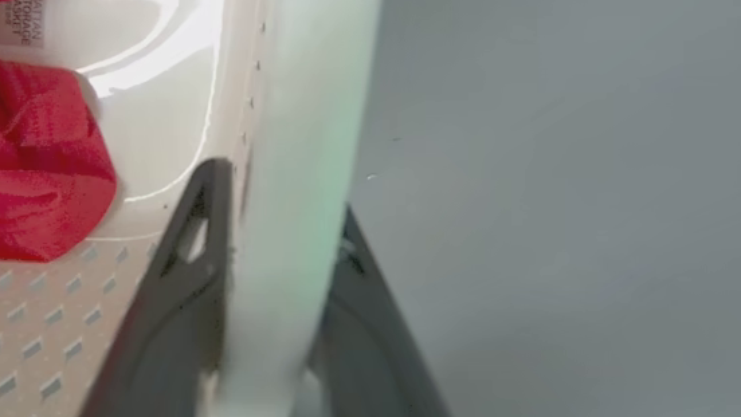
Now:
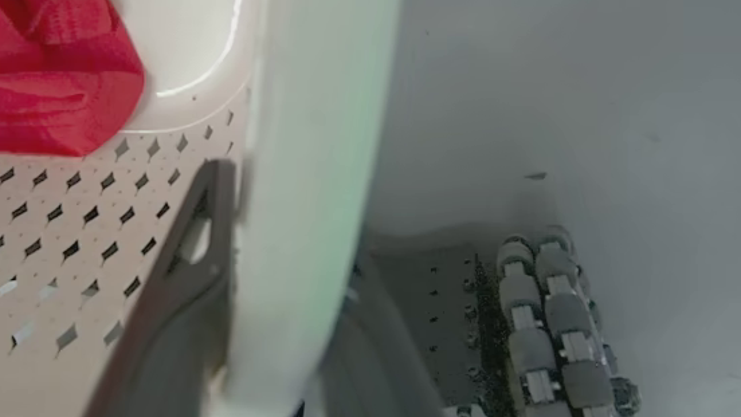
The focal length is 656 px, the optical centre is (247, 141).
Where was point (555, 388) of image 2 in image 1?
out of view
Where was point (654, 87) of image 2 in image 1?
[599, 408]
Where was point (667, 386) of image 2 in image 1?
out of view
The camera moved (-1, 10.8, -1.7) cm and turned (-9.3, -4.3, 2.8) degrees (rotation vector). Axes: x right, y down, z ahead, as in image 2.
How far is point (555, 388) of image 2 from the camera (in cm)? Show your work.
Same point in image 1: out of view, so can't triangulate
Depth ≈ 31.4 cm
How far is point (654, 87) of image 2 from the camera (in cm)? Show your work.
Same point in image 1: (599, 408)
Lens distortion: small
With the camera's turn undone = (599, 408) rotated by (9.3, 4.3, -2.8) degrees = (656, 281)
Shift in y = 281 - 87 = 194 px
Pixels from centre = 281 - 141 = 140 px
Depth = (focal length × move down - pixels from centre × move ahead) / shift = (656 × 10.8 - 140 × (-1.7)) / 194 = (7084.8 - (-238)) / 194 = 7322.8 / 194 = 37.7 cm
